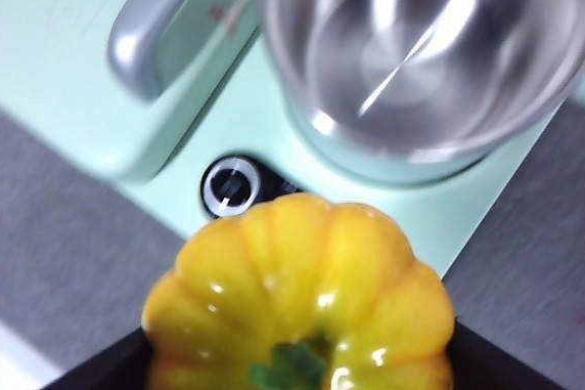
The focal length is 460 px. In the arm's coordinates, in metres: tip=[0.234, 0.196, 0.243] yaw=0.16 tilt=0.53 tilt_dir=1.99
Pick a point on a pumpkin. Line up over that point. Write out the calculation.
Pumpkin: at (300, 336)
Going straight down, the gripper lands at: (301, 337)
Gap right in the picture ~ 0.001 m
Gap up in the picture ~ 0.003 m
Picture right, in the arm's axes = (cos(yaw), sin(yaw)) = (cos(0.16), sin(0.16)) = (0.987, 0.159)
Picture up, in the arm's axes = (-sin(yaw), cos(yaw)) = (-0.159, 0.987)
Move = gap right * picture right + gap up * picture up = 0.001 * (0.987, 0.159) + 0.003 * (-0.159, 0.987) = (0.001, 0.003) m
New position = tip + move = (0.234, 0.196) + (0.001, 0.003) = (0.235, 0.199) m
Distance to move = sqrt(0.001**2 + 0.003**2) = 0.003 m
Already lined up (within 0.02 m)? 0.003 < 0.02, so yes
